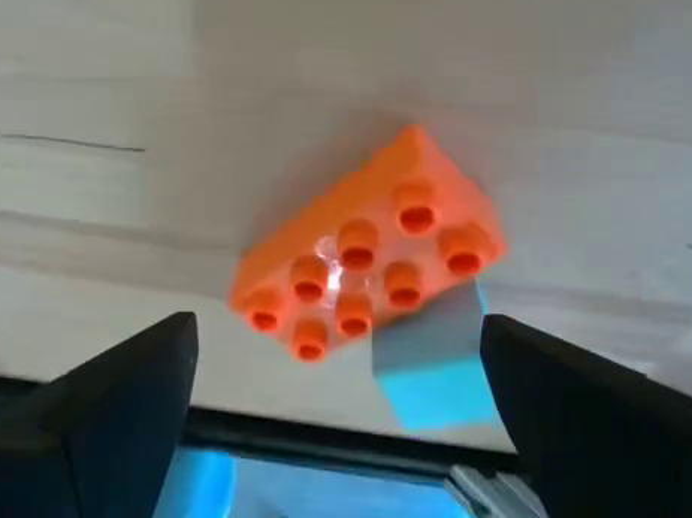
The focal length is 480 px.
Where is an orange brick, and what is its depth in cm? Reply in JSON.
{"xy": [395, 236], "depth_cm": 10.1}
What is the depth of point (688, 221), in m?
0.111
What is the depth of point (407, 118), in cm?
10.4
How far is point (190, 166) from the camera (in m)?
0.119
